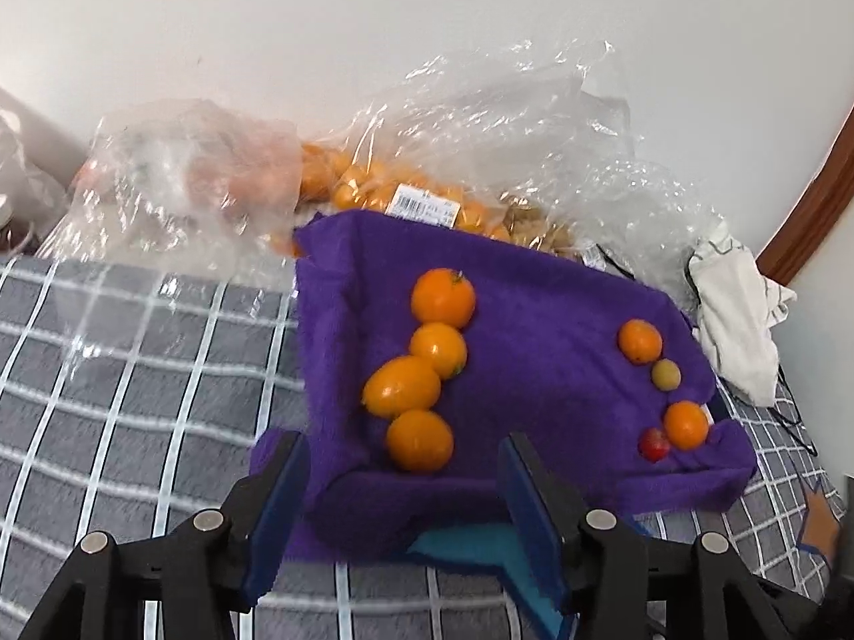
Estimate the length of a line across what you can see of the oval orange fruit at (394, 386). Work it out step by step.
True size ≈ 4.2 cm
Opposite edges: (362, 395), (438, 376)
Size in pixels = √((438 - 362)² + (395 - 376)²) = 78 px
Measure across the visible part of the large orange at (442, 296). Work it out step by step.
True size ≈ 4.1 cm
Opposite edges: (412, 292), (475, 302)
Size in pixels = √((475 - 412)² + (302 - 292)²) = 64 px
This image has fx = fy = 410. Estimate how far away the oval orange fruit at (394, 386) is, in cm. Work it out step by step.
Depth = focal length · true size / size in pixels = 410 · 4.2 / 78 = 22.1 cm
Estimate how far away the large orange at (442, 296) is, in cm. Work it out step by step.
Depth = focal length · true size / size in pixels = 410 · 4.1 / 64 = 26.3 cm
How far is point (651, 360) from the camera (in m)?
0.31
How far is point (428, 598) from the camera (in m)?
0.16
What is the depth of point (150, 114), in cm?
23.9
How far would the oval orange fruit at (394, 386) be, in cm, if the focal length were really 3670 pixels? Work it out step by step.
Depth = focal length · true size / size in pixels = 3670 · 4.2 / 78 = 197.6 cm
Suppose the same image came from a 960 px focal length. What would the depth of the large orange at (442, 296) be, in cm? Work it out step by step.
Depth = focal length · true size / size in pixels = 960 · 4.1 / 64 = 61.5 cm
